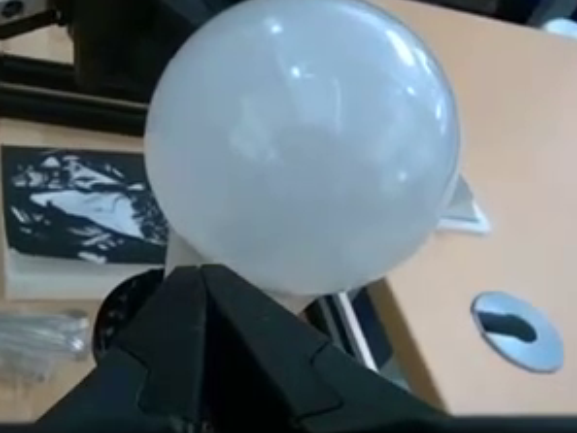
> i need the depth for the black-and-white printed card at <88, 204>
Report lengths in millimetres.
About 441 mm
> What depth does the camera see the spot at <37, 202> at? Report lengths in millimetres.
About 423 mm
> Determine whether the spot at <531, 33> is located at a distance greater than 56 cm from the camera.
Yes
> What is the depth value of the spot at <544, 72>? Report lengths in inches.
About 41.1 in
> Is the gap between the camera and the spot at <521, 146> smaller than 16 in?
No
